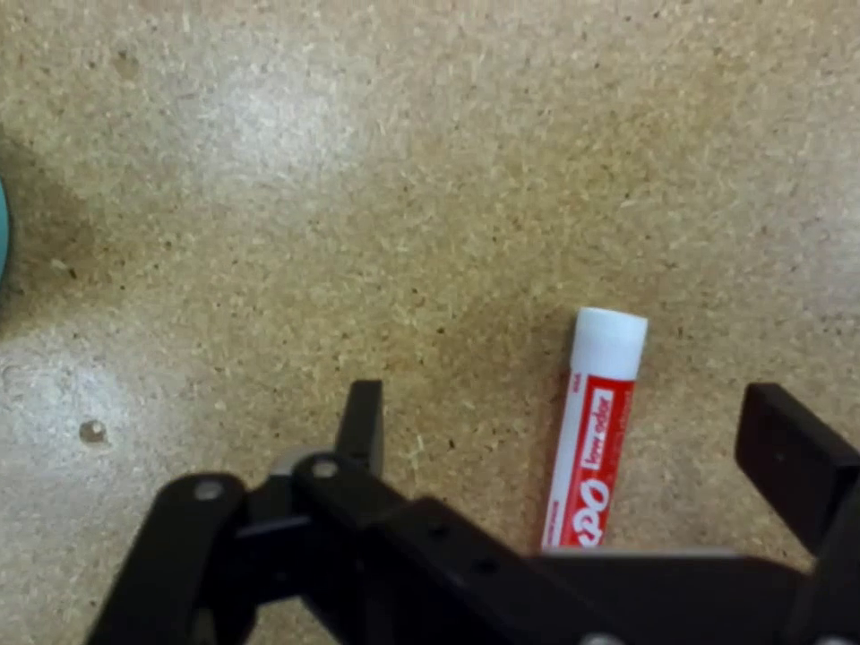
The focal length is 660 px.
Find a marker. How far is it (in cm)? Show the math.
Pixel: (607, 330)
Edges: (560, 426), (622, 437)
Size in the image = sqrt((622 - 560)^2 + (437 - 426)^2) = 63 px
Actual size: about 1.6 cm
Distance = focal length * actual size / size in the image = 660 * 1.6 / 63 = 16.8 cm
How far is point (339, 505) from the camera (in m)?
0.105
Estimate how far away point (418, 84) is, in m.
0.173
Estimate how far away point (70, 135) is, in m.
0.177
